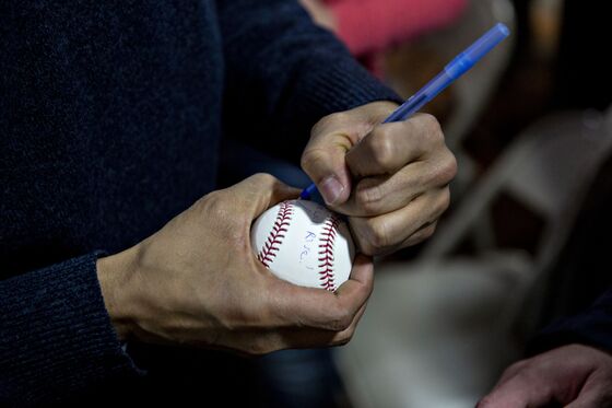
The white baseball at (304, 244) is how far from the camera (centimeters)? Around 69.0 centimeters.
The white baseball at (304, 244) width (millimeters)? Around 72 millimeters, I'd say.
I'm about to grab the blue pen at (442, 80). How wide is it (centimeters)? 0.9 centimeters
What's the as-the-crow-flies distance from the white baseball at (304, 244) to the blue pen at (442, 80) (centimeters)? Roughly 14.2 centimeters in a straight line.
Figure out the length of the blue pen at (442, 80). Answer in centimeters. It comes to about 17.1 centimeters.
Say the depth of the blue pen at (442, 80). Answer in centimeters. Depth: 65.7 centimeters.
